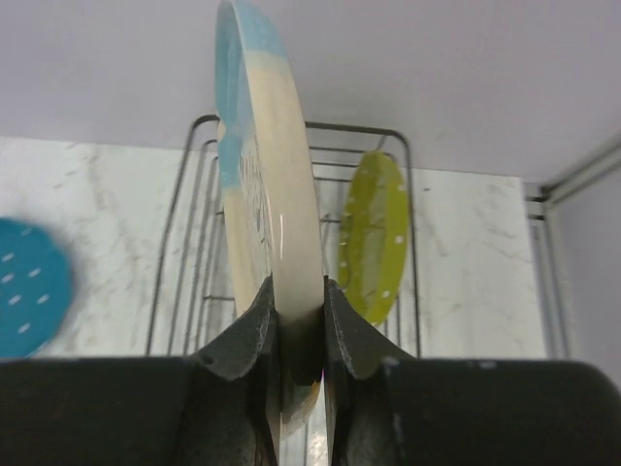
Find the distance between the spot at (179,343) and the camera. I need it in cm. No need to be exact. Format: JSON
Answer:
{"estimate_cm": 46}
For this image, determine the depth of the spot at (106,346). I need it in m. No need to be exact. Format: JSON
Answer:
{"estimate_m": 0.45}
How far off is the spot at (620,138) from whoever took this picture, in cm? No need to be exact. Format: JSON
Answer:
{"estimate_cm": 45}
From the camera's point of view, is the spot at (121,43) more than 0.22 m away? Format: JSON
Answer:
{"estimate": true}
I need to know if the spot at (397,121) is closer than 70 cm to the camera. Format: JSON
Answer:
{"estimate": true}
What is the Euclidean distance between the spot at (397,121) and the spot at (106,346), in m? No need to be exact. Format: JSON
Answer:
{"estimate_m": 0.44}
